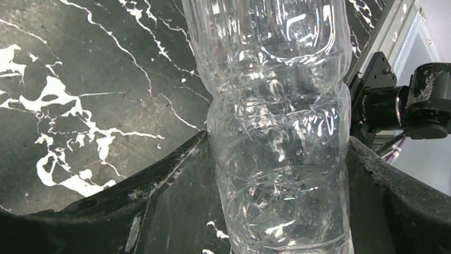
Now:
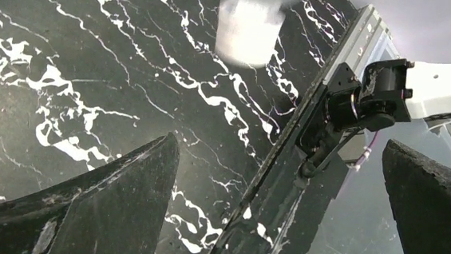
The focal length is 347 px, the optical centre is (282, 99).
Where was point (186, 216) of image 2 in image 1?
[218, 248]
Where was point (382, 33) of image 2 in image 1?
[416, 15]
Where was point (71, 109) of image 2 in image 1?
[81, 133]
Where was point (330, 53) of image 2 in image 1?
[367, 41]
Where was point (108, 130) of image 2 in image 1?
[128, 156]
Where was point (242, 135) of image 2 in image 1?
[277, 146]
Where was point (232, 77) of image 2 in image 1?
hidden
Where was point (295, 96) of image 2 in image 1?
hidden
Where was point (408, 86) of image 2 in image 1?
out of view
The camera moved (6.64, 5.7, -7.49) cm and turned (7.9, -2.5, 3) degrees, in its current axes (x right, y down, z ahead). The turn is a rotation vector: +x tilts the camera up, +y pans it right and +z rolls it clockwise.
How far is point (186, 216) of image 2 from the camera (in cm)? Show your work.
Match in image 1: (218, 248)
Lens distortion: small
With the camera's turn undone = (218, 248) rotated by (-7.9, 2.5, -3) degrees = (239, 310)
Shift in y = 310 - 216 = 94 px
Pixels from centre = 310 - 99 = 211 px
Depth = (focal length · move down - pixels from centre · move ahead) / shift = (347 · 5.7 - 211 · (-7.49)) / 94 = (1977.9 - (-1580.39)) / 94 = 3558.29 / 94 = 37.9 cm
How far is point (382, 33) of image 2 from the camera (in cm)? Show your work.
Match in image 1: (416, 15)
Lens distortion: small
With the camera's turn undone = (416, 15) rotated by (-7.9, 2.5, -3) degrees = (427, 56)
Shift in x = 427 - 382 = 45 px
Pixels from centre = 427 - 282 = 145 px
Depth = (focal length · move right - pixels from centre · move ahead) / shift = (347 · 6.64 - 145 · (-7.49)) / 45 = (2304.08 - (-1086.05)) / 45 = 3390.13 / 45 = 75.3 cm
